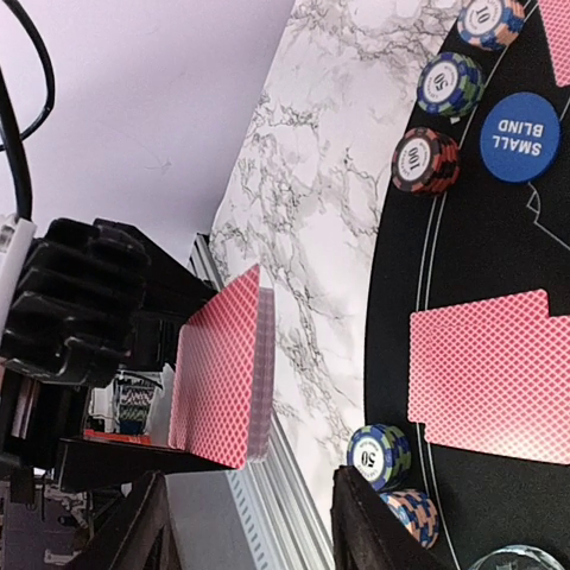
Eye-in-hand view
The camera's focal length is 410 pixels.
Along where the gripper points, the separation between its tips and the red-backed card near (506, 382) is 2.4in.
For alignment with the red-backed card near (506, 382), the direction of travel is right.
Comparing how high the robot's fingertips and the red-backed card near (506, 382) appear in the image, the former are lower.
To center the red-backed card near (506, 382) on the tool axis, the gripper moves 4.7in right and 1.0in down.
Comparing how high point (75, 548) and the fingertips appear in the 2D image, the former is lower.
